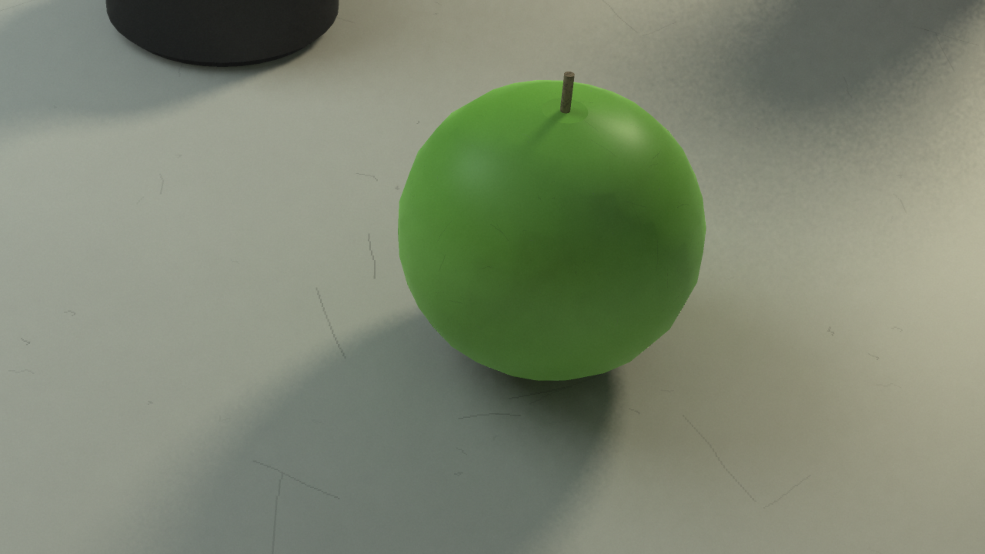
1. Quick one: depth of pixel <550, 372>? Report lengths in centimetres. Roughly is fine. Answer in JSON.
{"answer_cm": 38}
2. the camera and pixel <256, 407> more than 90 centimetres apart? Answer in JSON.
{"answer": false}
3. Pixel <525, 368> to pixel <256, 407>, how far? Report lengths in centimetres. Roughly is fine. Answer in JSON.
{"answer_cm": 7}
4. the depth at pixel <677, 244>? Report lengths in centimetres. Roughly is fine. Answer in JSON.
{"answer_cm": 37}
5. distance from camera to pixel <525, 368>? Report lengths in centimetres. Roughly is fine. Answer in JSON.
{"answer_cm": 38}
